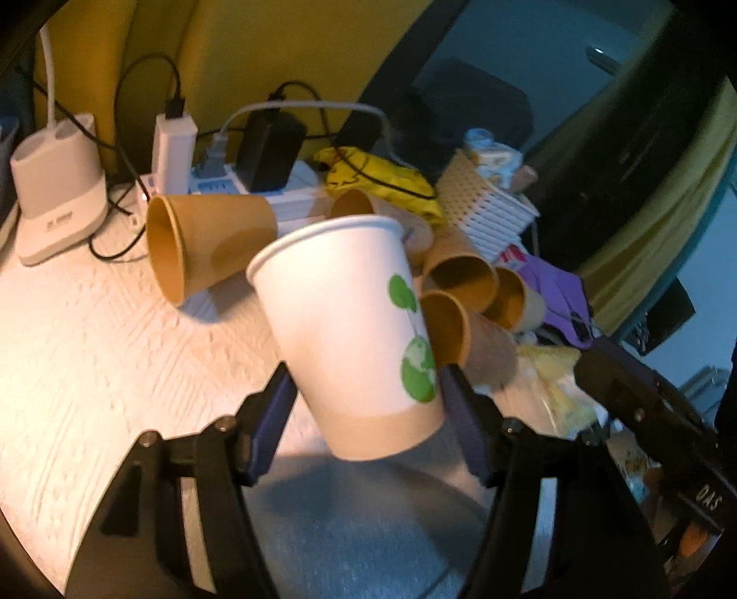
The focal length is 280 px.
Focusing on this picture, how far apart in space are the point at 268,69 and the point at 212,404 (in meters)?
0.25

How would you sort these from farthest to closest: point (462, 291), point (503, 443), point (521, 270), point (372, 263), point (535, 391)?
point (521, 270) > point (462, 291) > point (535, 391) > point (372, 263) > point (503, 443)

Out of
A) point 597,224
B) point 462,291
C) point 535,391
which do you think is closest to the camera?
point 535,391

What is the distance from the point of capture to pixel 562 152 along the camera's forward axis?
0.62m

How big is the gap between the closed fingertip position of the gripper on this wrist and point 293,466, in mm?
72

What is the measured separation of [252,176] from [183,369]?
0.517 ft

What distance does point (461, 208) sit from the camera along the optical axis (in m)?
0.29

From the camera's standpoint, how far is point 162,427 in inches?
4.38

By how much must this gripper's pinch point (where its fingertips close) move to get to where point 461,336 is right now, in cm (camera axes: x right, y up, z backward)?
(6.2, 0.9, -4.6)

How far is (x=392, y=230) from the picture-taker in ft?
0.34

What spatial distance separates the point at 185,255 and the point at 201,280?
0.071 feet

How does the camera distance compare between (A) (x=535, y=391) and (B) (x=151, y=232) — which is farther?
(A) (x=535, y=391)

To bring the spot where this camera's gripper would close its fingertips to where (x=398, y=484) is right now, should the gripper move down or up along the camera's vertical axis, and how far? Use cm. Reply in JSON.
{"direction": "down", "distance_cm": 8.4}

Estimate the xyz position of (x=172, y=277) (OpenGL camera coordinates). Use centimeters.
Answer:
(-13.2, 1.3, -15.7)

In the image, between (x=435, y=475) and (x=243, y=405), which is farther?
(x=435, y=475)

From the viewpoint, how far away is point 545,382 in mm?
208

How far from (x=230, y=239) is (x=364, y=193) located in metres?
0.12

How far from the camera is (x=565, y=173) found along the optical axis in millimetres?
693

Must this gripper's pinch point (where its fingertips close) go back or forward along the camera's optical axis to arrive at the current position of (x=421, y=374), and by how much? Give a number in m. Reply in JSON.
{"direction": "back", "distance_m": 0.033}

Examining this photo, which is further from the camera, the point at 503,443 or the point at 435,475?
the point at 435,475

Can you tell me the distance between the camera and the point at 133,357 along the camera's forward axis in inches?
4.82

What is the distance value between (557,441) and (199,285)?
0.18 metres

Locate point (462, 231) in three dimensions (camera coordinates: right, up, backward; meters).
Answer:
(0.105, 0.072, -0.293)

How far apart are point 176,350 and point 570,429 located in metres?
0.32

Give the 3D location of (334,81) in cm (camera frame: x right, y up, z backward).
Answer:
(-2.9, 19.4, -19.9)

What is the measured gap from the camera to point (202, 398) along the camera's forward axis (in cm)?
13.4

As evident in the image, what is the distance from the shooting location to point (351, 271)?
3.63 inches
